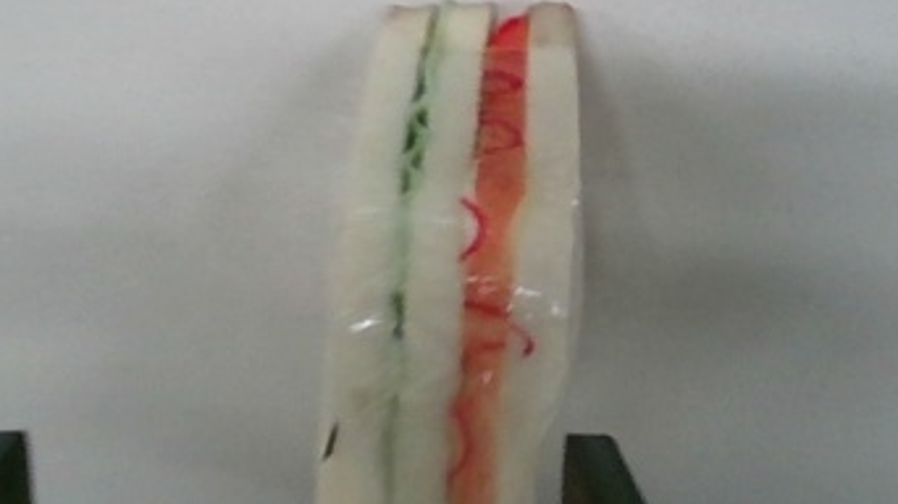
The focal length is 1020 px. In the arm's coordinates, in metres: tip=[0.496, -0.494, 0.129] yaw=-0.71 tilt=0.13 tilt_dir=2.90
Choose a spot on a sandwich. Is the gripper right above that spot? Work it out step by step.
Sandwich: at (455, 355)
Where the gripper would land: (343, 344)
Error right in the image ≈ 0.022 m
Error up in the image ≈ -0.001 m
Image right, in the arm's axes = (cos(yaw), sin(yaw)) = (cos(-0.71), sin(-0.71)) = (0.758, -0.652)
Image up, in the arm's axes = (-sin(yaw), cos(yaw)) = (0.652, 0.758)
Move = error right × image right + error up × image up = 0.022 × (0.758, -0.652) + (-0.001) × (0.652, 0.758) = (0.016, -0.015) m
Goal = tip + move = (0.496, -0.494) + (0.016, -0.015) = (0.512, -0.509) m
Length of the move = √(0.016² + (-0.015)²) = 0.022 m
Lined up (within 0.02 m)? 0.022 ≥ 0.02, so no
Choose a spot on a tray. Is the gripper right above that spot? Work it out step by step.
Tray: at (56, 11)
Where the gripper would land: (343, 344)
Error right in the image ≈ -0.087 m
Error up in the image ≈ 0.058 m
Image right, in the arm's axes = (cos(yaw), sin(yaw)) = (cos(-0.71), sin(-0.71)) = (0.758, -0.652)
Image up, in the arm's axes = (-sin(yaw), cos(yaw)) = (0.652, 0.758)
Move = error right × image right + error up × image up = -0.087 × (0.758, -0.652) + 0.058 × (0.652, 0.758) = (-0.028, 0.101) m
Goal = tip + move = (0.496, -0.494) + (-0.028, 0.101) = (0.468, -0.393) m
Length of the move = √((-0.028)² + 0.101²) = 0.105 m
Lined up (within 0.02 m)? 0.105 ≥ 0.02, so no
